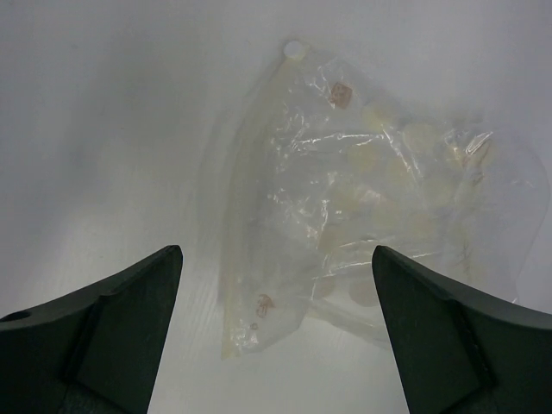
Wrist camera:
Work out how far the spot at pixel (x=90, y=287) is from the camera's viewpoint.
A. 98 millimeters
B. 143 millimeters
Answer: A.
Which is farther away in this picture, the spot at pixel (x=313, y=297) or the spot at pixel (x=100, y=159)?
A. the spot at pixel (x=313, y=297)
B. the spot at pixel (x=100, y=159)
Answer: A.
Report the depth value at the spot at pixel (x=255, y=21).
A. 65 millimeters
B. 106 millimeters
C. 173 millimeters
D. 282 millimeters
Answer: D.
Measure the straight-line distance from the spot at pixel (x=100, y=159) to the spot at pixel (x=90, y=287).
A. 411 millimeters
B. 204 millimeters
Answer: B.
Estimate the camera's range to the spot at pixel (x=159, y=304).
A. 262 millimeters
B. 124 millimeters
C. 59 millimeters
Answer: B.
